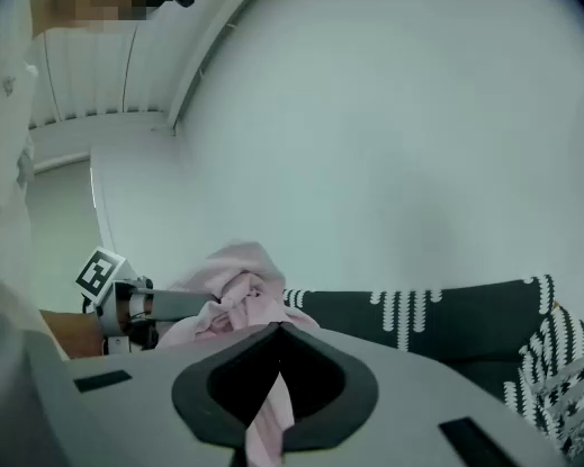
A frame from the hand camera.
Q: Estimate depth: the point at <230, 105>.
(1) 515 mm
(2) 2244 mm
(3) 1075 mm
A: (3)
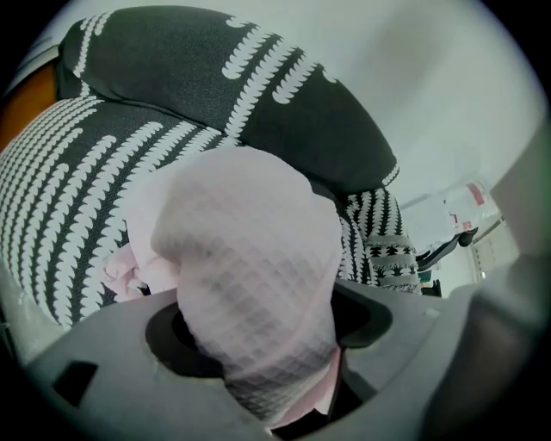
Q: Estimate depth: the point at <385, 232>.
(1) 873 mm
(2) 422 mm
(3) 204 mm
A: (2)
